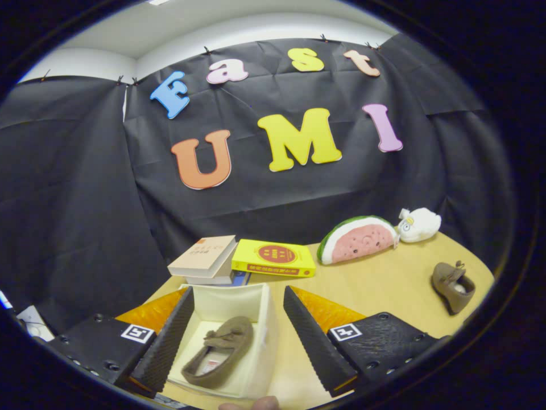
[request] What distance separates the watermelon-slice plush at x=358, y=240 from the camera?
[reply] 22.0 inches
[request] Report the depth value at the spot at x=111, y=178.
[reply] 26.4 inches
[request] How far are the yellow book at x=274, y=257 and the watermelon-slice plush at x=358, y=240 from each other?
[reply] 11.5 inches
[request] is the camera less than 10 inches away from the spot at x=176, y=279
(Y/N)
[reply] N
